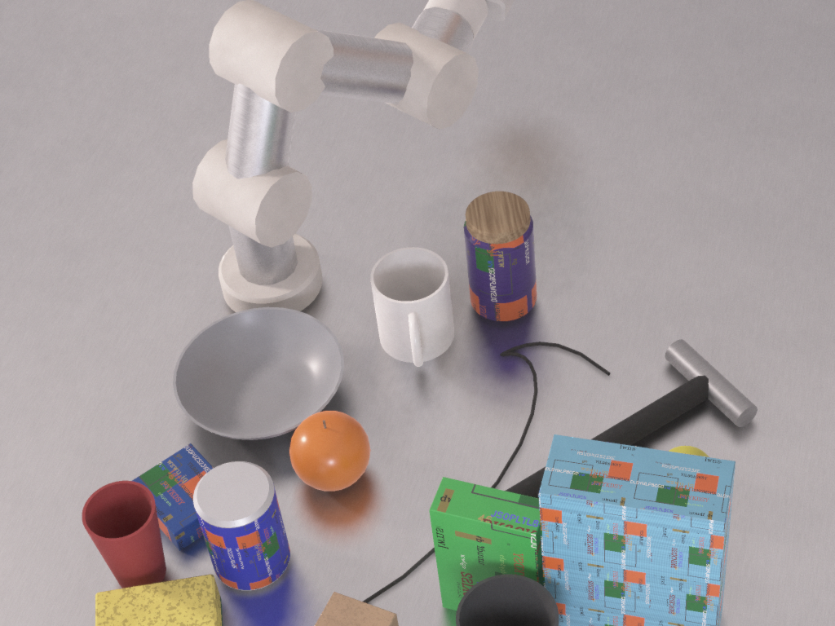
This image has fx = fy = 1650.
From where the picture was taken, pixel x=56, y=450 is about 1.68 meters away.
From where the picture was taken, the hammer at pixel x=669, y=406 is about 1.62 meters away.
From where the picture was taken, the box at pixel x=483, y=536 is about 1.41 meters away.
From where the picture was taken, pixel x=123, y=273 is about 1.85 meters away.
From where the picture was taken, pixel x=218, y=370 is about 1.73 meters away.
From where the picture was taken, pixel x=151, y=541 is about 1.51 meters away.
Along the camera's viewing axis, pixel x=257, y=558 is 1.51 meters out.
